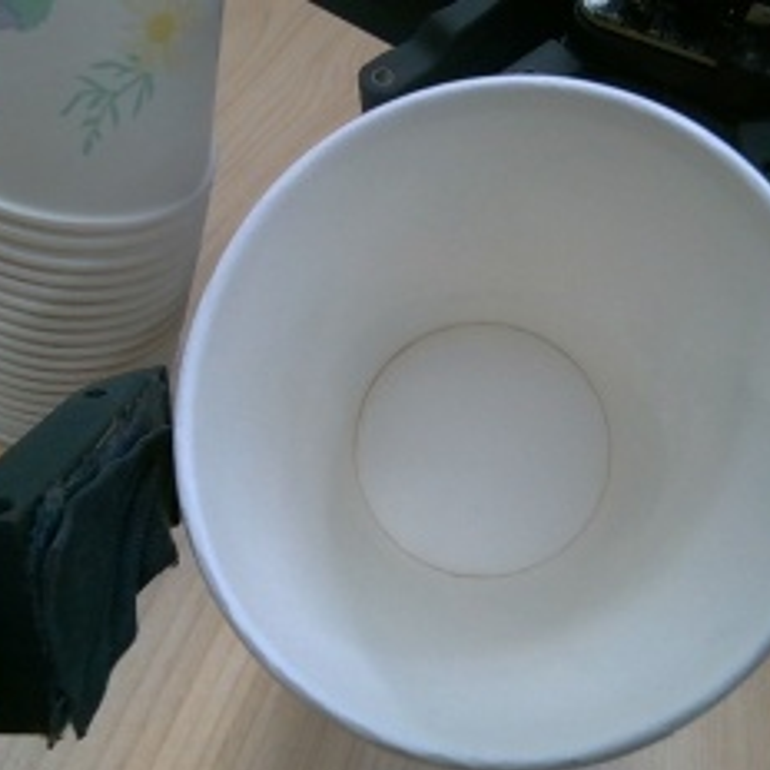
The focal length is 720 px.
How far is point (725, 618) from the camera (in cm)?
8.4
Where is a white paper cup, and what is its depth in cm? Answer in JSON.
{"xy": [519, 403], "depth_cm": 12.4}
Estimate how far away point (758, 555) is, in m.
0.080
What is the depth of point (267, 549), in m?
0.095
